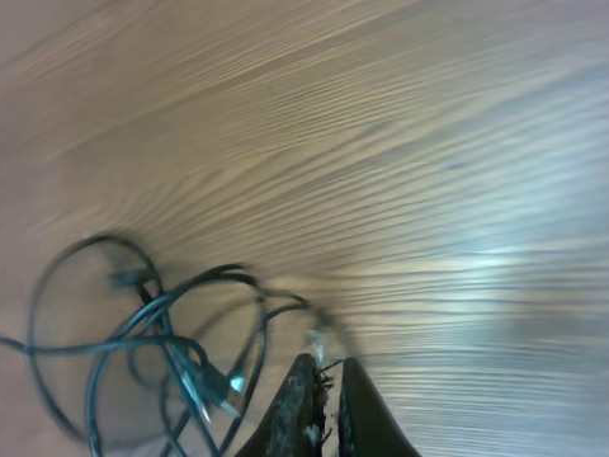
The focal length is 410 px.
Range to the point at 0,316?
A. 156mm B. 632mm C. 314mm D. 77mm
B.
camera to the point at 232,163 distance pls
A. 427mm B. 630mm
A.
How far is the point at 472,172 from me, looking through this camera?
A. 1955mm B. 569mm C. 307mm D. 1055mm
C.
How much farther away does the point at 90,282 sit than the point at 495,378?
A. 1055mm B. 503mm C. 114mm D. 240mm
D.
